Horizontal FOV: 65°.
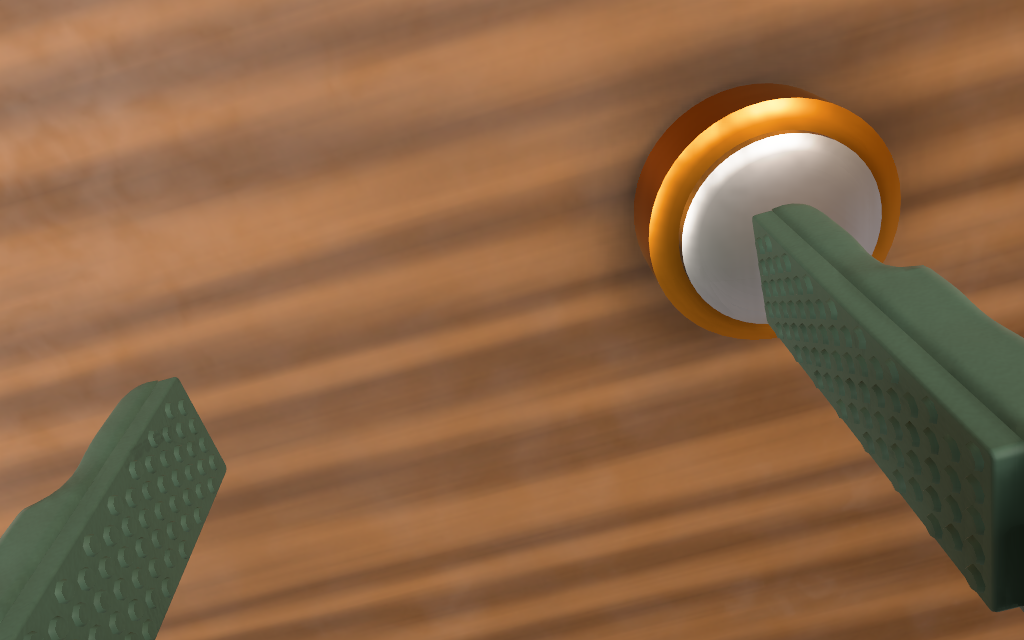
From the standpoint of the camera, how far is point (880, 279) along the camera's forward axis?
0.106 metres

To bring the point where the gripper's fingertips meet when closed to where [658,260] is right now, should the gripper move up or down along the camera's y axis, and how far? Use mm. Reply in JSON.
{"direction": "up", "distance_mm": 33}

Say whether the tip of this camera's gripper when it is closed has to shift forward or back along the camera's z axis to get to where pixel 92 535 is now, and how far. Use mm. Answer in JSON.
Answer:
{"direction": "back", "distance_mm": 37}

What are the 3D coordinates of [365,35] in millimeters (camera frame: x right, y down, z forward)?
(-67, -129, 365)

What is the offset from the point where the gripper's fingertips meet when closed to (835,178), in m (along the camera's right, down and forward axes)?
(0.146, -0.066, 0.200)

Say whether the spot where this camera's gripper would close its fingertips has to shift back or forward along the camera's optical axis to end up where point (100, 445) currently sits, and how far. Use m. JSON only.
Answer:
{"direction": "back", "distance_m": 0.019}

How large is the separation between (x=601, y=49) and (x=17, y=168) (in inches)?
11.11

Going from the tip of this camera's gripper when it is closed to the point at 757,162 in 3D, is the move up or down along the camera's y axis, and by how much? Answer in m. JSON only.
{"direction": "up", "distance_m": 0.072}

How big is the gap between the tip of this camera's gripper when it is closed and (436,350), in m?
0.294

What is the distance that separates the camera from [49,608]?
0.098 meters

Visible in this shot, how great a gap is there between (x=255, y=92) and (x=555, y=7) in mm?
144

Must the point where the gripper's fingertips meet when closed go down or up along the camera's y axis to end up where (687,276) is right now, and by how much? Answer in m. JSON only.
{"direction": "up", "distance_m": 0.026}

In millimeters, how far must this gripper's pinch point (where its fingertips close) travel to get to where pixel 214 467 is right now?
53

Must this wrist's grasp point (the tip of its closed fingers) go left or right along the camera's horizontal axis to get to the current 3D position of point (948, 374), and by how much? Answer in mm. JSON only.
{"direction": "right", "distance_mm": 54}

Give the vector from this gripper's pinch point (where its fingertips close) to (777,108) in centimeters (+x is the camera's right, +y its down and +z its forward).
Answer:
(12.0, -9.6, 19.7)

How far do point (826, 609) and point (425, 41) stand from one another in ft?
1.451

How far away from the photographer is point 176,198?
1.289 feet

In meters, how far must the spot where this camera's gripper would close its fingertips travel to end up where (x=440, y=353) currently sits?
0.294

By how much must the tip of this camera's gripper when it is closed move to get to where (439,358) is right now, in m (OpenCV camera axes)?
(-0.033, 0.016, 0.294)

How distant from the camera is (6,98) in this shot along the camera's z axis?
0.368 meters
